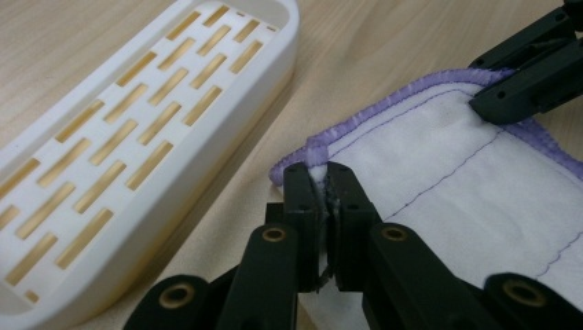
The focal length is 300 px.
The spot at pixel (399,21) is zero millimetres above the table.
